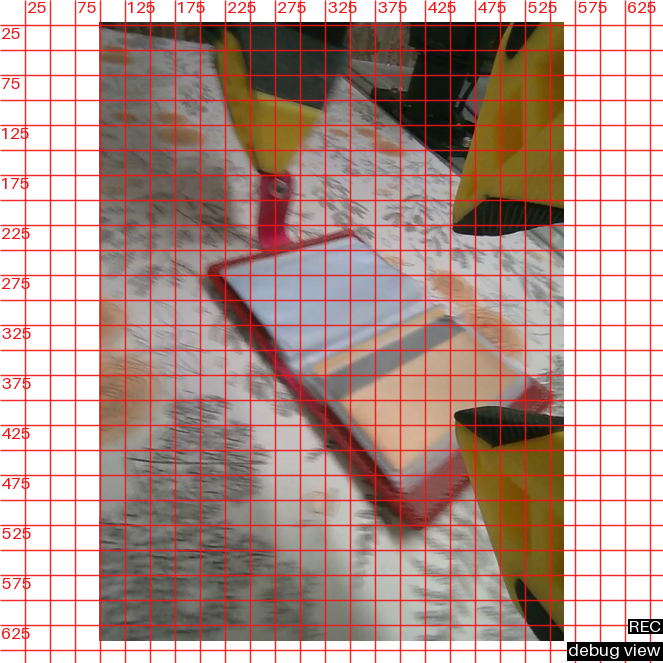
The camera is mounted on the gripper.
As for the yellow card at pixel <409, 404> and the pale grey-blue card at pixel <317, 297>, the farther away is the pale grey-blue card.
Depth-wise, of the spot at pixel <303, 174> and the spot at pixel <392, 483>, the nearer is the spot at pixel <392, 483>.
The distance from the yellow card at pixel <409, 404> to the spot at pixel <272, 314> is 7.6 cm.
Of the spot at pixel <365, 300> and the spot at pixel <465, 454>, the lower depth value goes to the spot at pixel <465, 454>.
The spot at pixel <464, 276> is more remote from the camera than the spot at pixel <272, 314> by 6.8 cm.
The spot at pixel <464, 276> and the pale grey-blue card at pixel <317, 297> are 11.2 cm apart.
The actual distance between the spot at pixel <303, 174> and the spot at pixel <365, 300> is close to 16.2 cm.
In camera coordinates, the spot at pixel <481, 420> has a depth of 8.2 cm.
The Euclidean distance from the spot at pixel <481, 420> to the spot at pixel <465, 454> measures 0.8 cm.
